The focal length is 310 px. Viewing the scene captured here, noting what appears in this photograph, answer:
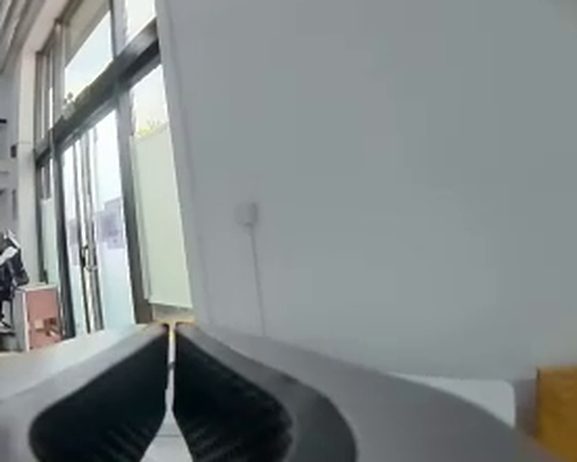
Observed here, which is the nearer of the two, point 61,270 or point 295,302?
point 295,302

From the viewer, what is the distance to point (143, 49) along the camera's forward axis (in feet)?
6.128

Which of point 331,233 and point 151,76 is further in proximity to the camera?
point 151,76

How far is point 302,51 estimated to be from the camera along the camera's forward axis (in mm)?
1061

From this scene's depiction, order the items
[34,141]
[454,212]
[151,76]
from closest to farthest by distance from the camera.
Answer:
[454,212] → [151,76] → [34,141]

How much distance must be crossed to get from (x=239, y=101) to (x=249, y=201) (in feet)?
1.385

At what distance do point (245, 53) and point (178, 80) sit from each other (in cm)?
44.2

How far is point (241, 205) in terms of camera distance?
1278 mm

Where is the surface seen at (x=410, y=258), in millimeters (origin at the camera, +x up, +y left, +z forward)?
(-84, -360, 980)

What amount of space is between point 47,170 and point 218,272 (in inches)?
139.51

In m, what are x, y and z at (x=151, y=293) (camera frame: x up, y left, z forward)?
(-0.502, 0.979, 2.202)

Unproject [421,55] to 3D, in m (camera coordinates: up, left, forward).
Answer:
(0.490, -0.428, 0.879)

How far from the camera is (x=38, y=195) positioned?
11.501 ft

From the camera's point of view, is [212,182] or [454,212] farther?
[212,182]

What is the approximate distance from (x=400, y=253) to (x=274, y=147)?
22.28 inches

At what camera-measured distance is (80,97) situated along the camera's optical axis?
8.056 ft

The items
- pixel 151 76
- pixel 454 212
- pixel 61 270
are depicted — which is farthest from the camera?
pixel 61 270

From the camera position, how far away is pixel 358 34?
3.135 ft

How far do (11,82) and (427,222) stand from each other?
20.218 ft

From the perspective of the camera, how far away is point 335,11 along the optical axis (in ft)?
3.193

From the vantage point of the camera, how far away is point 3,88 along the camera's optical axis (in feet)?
11.518

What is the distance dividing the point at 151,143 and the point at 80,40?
92.05 inches

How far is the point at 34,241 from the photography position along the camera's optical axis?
3.442 m
